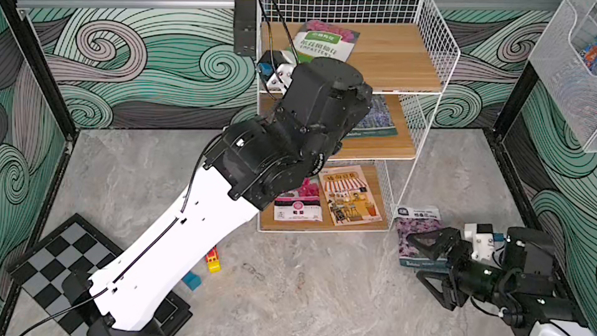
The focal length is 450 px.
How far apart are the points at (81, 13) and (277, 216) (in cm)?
63.6
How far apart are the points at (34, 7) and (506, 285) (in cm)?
106.6
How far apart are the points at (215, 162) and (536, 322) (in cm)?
45.8
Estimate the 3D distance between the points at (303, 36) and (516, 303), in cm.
53.5
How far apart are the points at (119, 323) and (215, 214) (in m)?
0.14
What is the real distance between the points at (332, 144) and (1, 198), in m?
0.79
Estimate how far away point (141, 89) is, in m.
1.17
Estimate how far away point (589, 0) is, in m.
0.90
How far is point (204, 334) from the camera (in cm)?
88.1
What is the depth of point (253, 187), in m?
0.43
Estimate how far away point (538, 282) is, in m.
0.64
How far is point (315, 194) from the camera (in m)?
1.08
